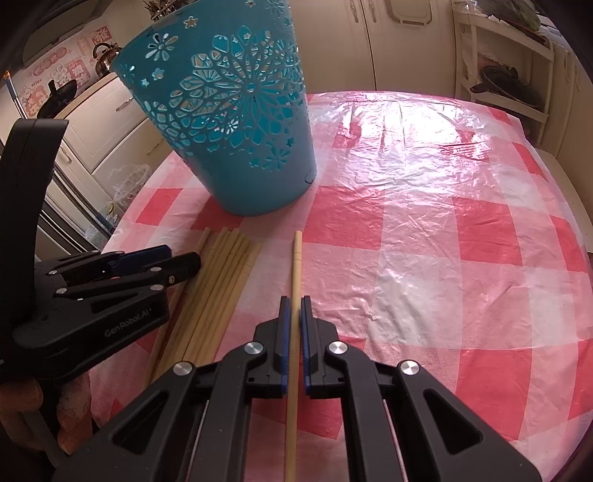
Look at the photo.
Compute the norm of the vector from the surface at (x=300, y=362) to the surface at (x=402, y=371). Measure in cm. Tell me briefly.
Close to 6.4cm.
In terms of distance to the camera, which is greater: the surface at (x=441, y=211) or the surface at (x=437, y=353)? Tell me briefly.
Probably the surface at (x=441, y=211).
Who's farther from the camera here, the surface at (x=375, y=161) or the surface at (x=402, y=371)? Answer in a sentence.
My answer is the surface at (x=375, y=161).
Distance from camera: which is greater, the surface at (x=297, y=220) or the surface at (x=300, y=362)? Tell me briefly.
The surface at (x=297, y=220), by depth.
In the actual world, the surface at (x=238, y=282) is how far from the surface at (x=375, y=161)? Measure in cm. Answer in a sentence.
I'd say 15.5cm.
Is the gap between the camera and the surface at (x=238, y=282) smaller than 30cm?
yes
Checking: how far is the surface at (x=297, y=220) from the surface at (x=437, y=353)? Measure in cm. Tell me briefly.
Approximately 13.1cm.
